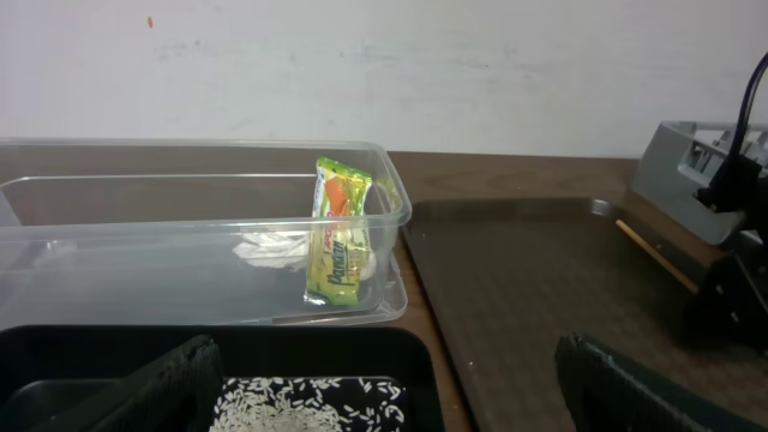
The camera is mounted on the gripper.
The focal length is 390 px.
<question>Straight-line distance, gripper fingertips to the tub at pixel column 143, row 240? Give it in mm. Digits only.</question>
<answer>205</answer>
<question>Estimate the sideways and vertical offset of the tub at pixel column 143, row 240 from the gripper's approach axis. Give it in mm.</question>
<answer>left by 148, down by 45</answer>
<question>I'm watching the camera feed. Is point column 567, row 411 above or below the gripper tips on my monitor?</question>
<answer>below</answer>
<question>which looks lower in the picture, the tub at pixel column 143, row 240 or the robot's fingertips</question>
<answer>the robot's fingertips</answer>
